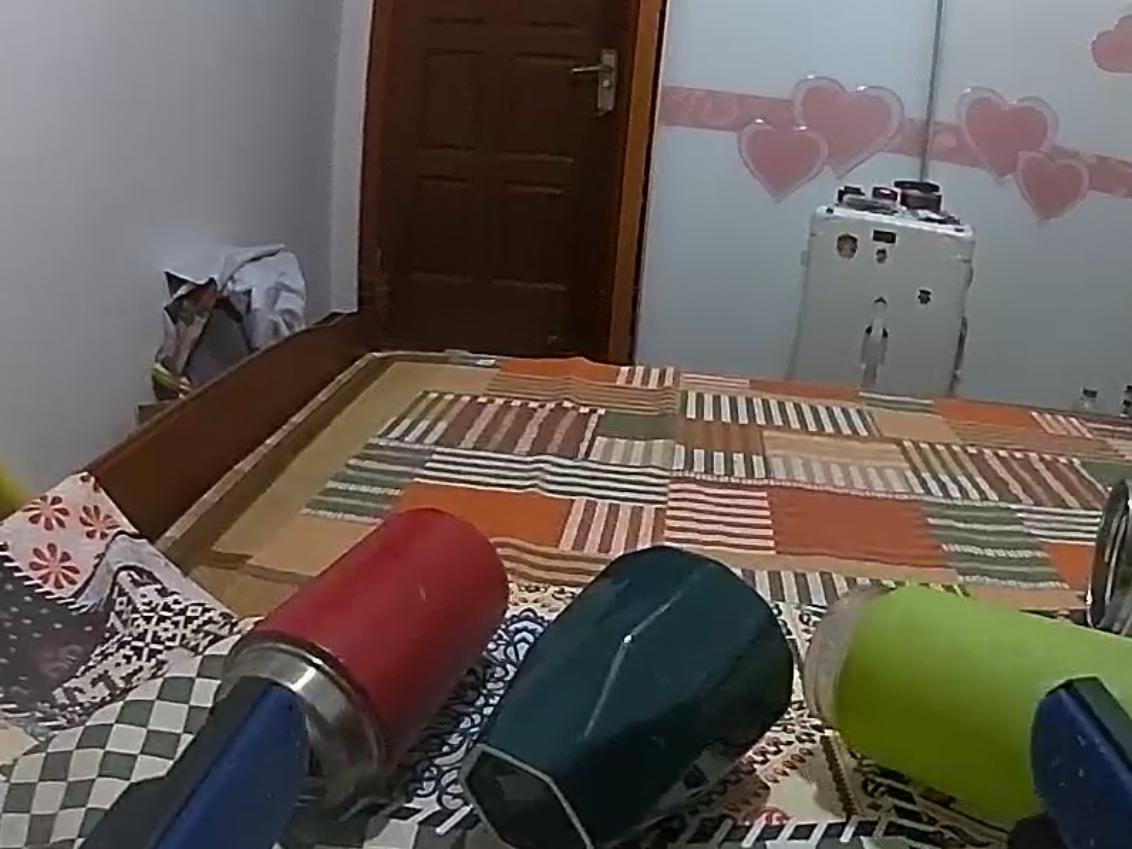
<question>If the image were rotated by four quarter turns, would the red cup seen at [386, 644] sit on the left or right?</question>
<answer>left</answer>
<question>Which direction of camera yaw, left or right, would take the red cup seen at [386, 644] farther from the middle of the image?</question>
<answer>right</answer>
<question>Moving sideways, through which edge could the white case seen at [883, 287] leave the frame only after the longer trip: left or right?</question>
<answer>left</answer>
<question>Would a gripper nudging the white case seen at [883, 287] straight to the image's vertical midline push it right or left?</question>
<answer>left</answer>
